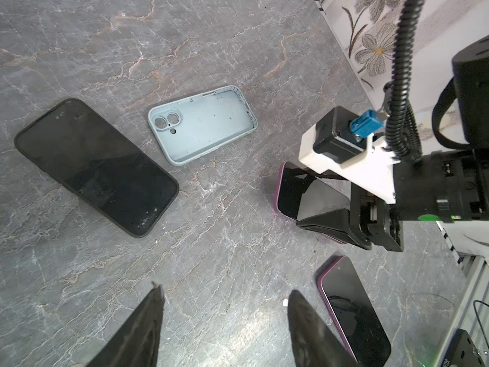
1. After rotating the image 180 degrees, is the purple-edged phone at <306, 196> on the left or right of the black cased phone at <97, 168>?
Left.
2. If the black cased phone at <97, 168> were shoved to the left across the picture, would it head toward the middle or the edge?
The edge.
